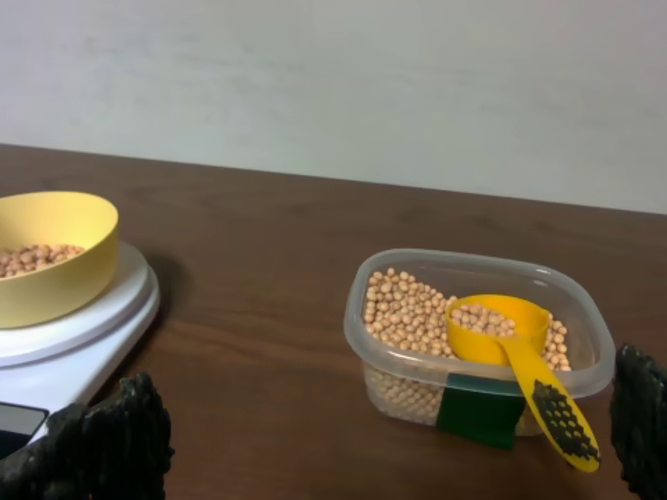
Project the fingertip-to-yellow scoop seen at (509, 352) vector onto the approach axis: how long is it?
A: 5.2 inches
B: 3.3 inches
Answer: A: 5.2 inches
Relative to my gripper, is the scale seen at (11, 374) on the left or the right?
A: right
B: left
Answer: B: left
Does the bowl seen at (52, 217) lie left or right of the jaws?
A: right
B: left
Answer: B: left
The bowl seen at (52, 217): how far in front of the fingers, along the direction the hand points?
A: 17.7 inches
B: 9.8 inches
C: 32.0 inches
D: 57.9 inches
Answer: B: 9.8 inches
Ignoring left-right and up-down, how far ahead of the fingers along the gripper's pointing direction is the scale seen at (11, 374)?
A: 3.5 inches
B: 9.0 inches
C: 5.6 inches
D: 14.3 inches
Answer: C: 5.6 inches
By how much, and which way, is the yellow scoop seen at (509, 352) off to the side of the gripper?
A: 2.9 inches to the left
B: 2.9 inches to the right
Answer: B: 2.9 inches to the right
